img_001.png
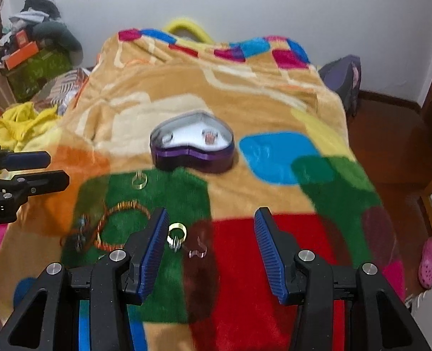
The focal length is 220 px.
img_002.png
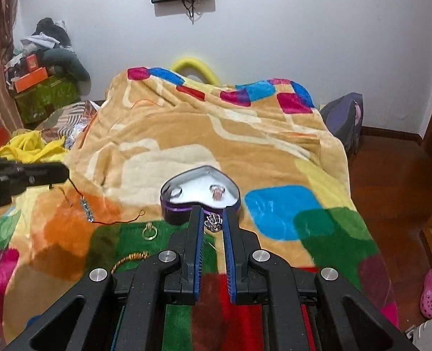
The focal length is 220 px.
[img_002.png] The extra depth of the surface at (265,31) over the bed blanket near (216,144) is 75 centimetres.
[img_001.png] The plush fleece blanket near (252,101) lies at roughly 36 centimetres from the camera.
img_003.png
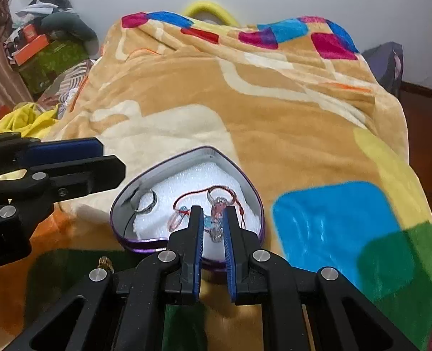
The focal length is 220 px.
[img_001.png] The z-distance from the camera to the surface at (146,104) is 37 centimetres.
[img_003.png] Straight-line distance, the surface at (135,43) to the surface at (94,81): 15 centimetres.
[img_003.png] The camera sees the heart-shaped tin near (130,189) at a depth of 15 centimetres.
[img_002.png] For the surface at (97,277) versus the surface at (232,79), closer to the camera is the surface at (97,277).
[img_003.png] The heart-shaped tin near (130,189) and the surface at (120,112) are 16 centimetres apart.
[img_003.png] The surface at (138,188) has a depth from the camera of 16 centimetres.
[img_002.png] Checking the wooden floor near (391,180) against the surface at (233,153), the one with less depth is the surface at (233,153).
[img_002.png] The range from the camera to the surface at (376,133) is 146 centimetres.
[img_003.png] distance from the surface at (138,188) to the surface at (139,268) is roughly 9 centimetres
